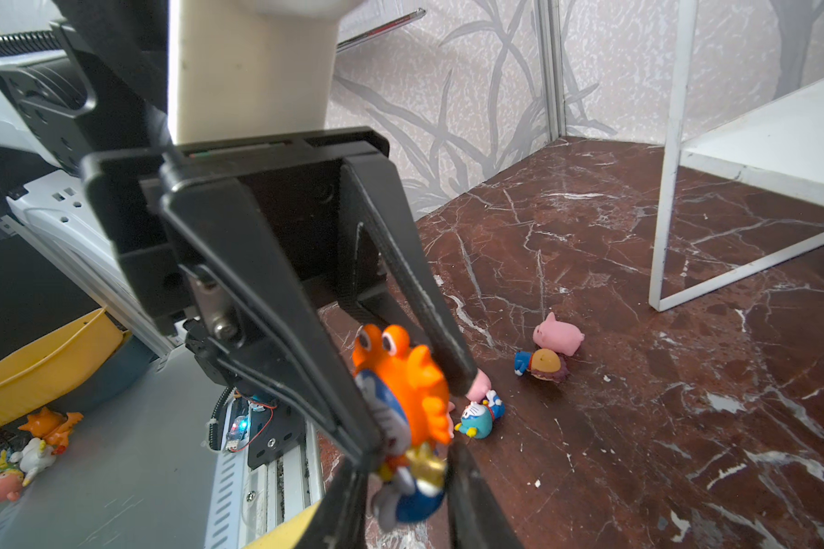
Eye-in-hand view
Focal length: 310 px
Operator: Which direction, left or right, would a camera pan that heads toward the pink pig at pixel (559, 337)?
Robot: right
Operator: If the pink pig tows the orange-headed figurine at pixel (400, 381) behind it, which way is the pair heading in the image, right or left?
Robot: right
